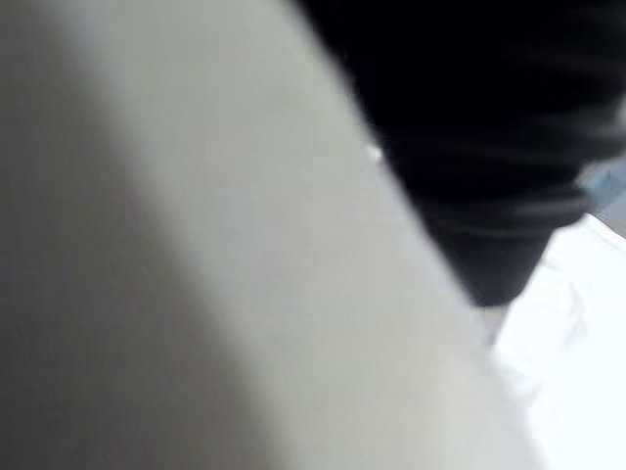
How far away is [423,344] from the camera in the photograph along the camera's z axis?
0.276 ft

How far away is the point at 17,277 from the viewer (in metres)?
0.067

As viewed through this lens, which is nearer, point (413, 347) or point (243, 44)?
point (243, 44)

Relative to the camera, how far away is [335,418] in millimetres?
67

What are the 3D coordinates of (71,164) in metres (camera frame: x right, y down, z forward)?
(-0.059, -0.019, 0.070)

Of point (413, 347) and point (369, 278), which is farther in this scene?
point (413, 347)

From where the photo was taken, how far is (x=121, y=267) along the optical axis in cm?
7.1

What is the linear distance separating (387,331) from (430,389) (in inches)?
0.89

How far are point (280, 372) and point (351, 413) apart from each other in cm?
1.8

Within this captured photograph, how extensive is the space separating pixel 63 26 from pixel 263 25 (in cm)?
3.7

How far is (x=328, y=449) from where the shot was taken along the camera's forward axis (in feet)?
0.220

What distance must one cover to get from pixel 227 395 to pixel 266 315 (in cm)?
1.9

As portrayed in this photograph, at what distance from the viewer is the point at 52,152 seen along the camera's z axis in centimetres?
7.0

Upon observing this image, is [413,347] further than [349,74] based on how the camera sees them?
Yes

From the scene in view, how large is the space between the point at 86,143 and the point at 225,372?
0.064 meters

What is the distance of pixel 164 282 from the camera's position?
0.073 meters

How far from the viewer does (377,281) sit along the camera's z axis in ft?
0.212

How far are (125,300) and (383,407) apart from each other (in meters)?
0.063

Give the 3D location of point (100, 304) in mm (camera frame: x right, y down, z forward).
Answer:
(-51, 14, 69)

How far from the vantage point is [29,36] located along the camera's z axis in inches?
2.05

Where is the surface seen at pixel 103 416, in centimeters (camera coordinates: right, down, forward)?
(-4.6, 3.6, 6.2)
